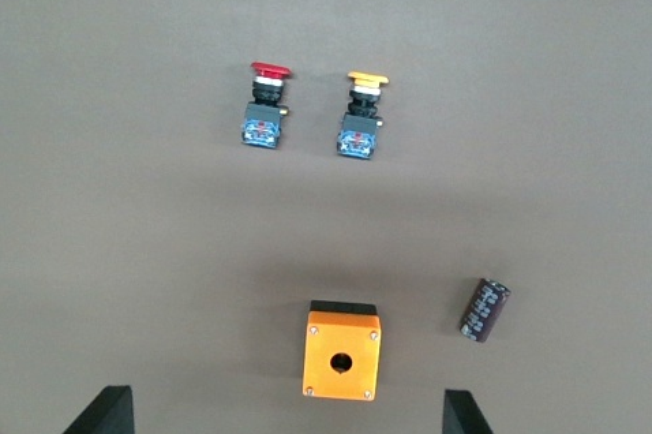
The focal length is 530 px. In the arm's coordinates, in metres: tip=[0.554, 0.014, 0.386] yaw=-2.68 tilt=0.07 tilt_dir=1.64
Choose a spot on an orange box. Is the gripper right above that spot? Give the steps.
Orange box: at (344, 330)
Spot straight below the gripper: (323, 201)
Error right in the image ≈ 0.019 m
Error up in the image ≈ -0.118 m
Image right, in the arm's axes = (cos(yaw), sin(yaw)) = (cos(-2.68), sin(-2.68)) = (-0.895, -0.445)
Image up, in the arm's axes = (-sin(yaw), cos(yaw)) = (0.445, -0.895)
Move = error right * image right + error up * image up = 0.019 * (-0.895, -0.445) + (-0.118) * (0.445, -0.895) = (-0.070, 0.097) m
Target = tip + move = (0.554, 0.014) + (-0.070, 0.097) = (0.484, 0.111) m
Distance to move = sqrt((-0.070)^2 + 0.097^2) = 0.120 m
Lined up (within 0.02 m)? 0.120 >= 0.02, so no
